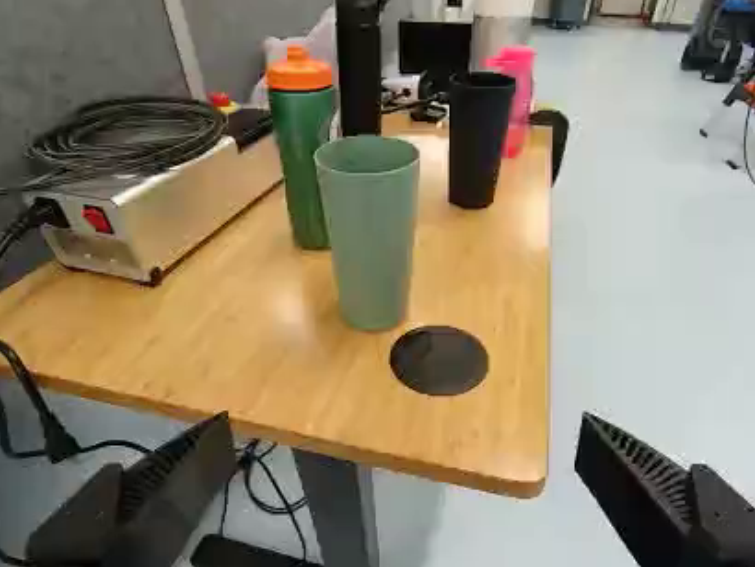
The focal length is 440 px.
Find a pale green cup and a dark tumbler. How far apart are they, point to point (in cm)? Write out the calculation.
Pale green cup: pixel (363, 231), depth ≈ 36.1 cm
Dark tumbler: pixel (483, 94), depth ≈ 53.5 cm
Gap across the image ≈ 24.1 cm
Depth gap = 53.5 - 36.1 = 17.4 cm
Distance = √(gap across the image² + depth gap²) = √(24.1² + 17.4²) = 29.7 cm
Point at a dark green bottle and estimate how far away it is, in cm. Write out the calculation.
Pixel: (299, 80)
Edges: (296, 46), (319, 249)
Size in the image = √((319 - 296)² + (249 - 46)²) = 204 px
Real size ≈ 21.7 cm
Depth = focal length × real size / size in the image = 440 × 21.7 / 204 = 46.8 cm
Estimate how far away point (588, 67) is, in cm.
493.9
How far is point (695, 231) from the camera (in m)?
2.058
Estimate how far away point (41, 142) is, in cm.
50.3
